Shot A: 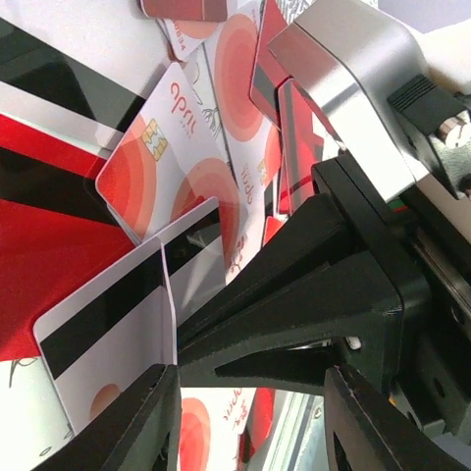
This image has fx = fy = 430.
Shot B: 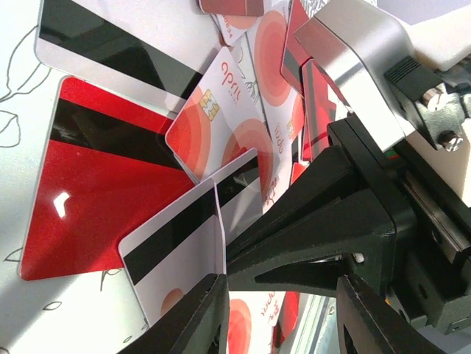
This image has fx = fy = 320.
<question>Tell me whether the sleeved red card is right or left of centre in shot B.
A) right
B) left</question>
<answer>B) left</answer>
